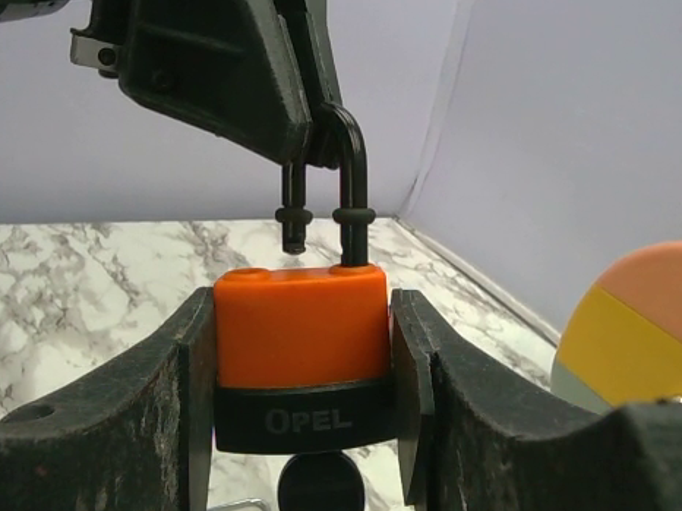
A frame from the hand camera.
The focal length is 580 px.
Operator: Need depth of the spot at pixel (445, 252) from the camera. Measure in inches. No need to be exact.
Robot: 36 in
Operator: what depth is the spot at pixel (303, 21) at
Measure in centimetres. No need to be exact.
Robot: 17 cm
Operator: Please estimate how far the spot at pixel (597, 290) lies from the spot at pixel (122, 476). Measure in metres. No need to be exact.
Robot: 0.48 m
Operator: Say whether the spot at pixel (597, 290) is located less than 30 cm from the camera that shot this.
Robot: no
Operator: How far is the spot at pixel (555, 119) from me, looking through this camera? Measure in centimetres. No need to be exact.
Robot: 77 cm
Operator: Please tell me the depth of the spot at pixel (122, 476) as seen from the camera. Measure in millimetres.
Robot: 71 mm
